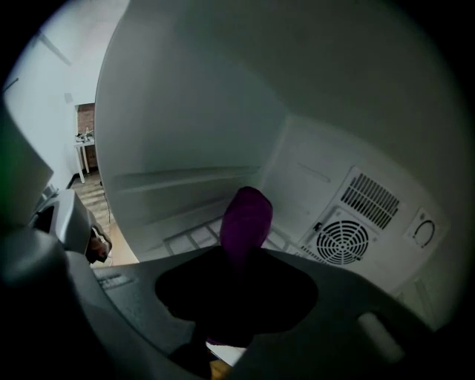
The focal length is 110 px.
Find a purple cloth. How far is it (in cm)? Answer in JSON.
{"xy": [246, 216], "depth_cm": 10.9}
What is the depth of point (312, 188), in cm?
14.8
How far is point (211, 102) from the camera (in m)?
0.070
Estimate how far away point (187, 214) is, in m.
0.117
